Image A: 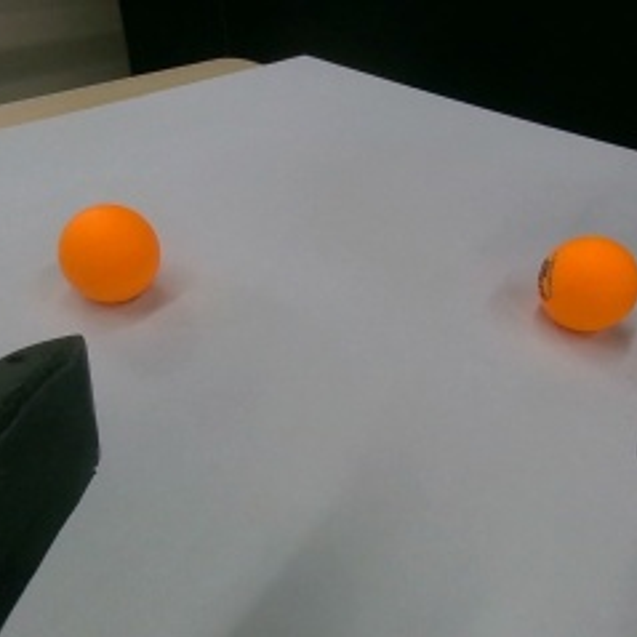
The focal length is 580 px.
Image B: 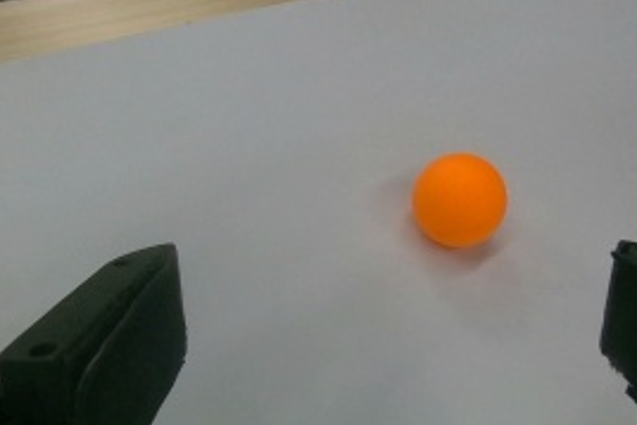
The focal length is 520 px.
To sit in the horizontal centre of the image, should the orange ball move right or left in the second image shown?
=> Left
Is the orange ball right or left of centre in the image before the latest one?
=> Left
